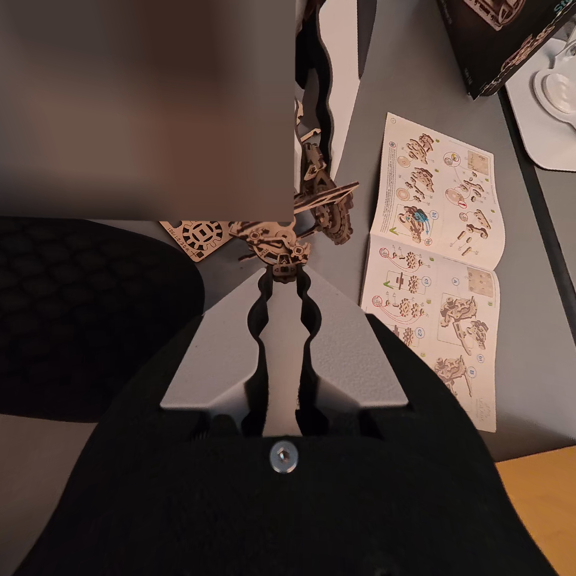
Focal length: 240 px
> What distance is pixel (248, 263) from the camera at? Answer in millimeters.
Close to 202 millimeters.
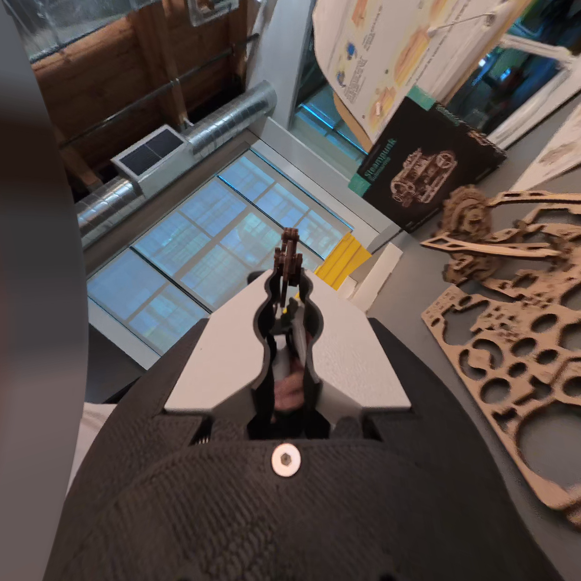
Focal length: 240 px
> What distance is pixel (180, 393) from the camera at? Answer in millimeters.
Close to 67 millimeters.
